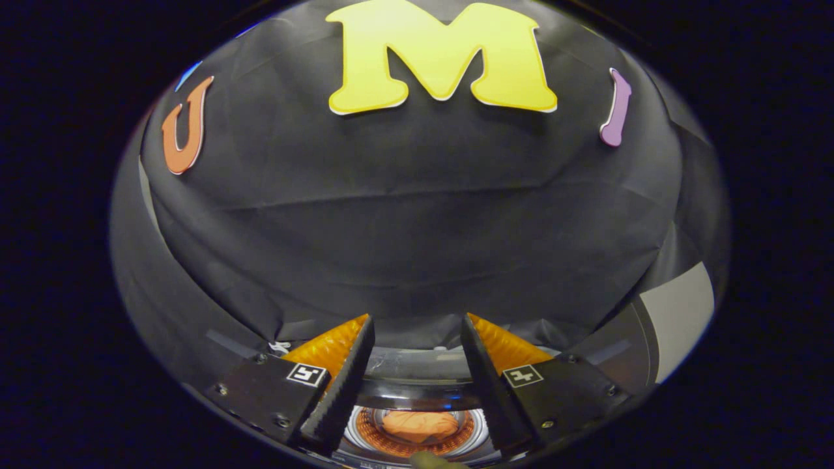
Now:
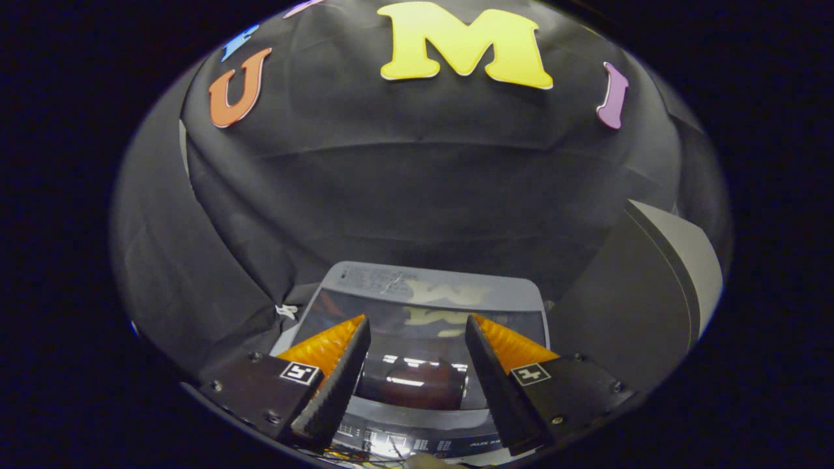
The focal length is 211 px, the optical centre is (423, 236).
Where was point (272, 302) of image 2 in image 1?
[264, 340]
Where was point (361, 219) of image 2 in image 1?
[338, 271]
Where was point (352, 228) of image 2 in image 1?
[330, 279]
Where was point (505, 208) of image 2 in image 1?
[493, 251]
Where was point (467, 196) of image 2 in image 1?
[451, 244]
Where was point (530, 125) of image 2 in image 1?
[524, 159]
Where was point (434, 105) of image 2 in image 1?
[405, 144]
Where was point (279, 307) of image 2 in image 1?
[272, 344]
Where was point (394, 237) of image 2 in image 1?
[376, 285]
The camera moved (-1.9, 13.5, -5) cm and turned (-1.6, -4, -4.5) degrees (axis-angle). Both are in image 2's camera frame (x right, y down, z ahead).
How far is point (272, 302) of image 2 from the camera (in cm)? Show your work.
In image 1: (264, 340)
Lens distortion: too large to triangulate
Depth ≈ 80.4 cm
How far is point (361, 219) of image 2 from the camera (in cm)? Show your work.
In image 1: (338, 271)
Lens distortion: too large to triangulate
Depth ≈ 59.9 cm
